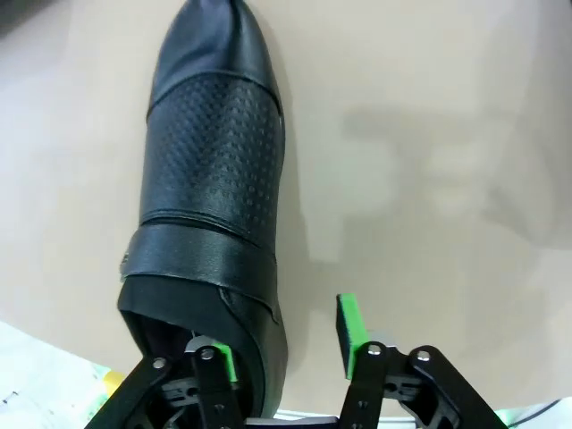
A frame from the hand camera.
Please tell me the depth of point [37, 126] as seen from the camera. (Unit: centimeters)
roughly 23.5 cm

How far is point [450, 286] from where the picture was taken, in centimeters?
roughly 19.0 cm

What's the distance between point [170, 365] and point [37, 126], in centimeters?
roughly 28.0 cm

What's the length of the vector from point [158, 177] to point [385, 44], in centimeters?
roughly 14.5 cm

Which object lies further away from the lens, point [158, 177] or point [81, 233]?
point [81, 233]

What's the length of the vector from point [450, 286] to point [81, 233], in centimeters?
roughly 29.3 cm

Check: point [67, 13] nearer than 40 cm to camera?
yes

